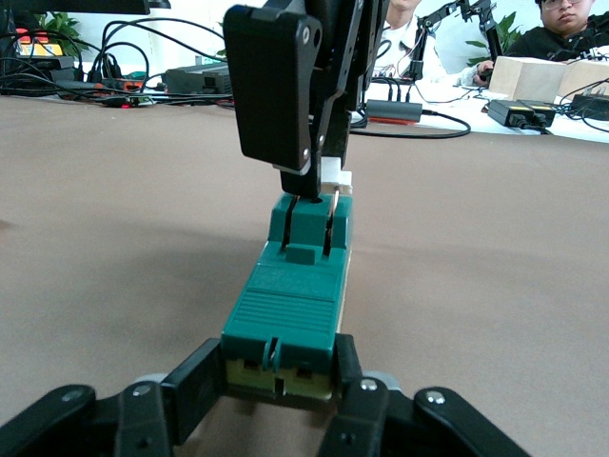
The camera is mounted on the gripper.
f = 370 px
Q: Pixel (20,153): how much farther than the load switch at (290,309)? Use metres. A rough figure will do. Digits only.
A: 0.25
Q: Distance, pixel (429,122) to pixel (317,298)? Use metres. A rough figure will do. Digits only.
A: 0.54
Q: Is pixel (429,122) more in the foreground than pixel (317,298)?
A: no
